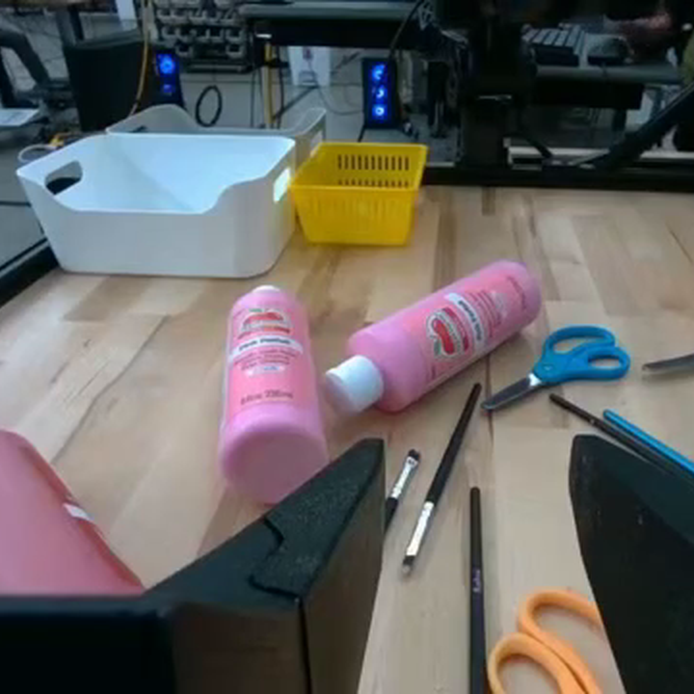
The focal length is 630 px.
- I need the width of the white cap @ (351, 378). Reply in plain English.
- Just about 1.2 in.
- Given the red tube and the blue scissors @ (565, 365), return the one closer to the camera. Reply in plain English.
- The red tube is closer.
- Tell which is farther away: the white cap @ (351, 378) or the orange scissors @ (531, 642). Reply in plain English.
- The more distant is the white cap.
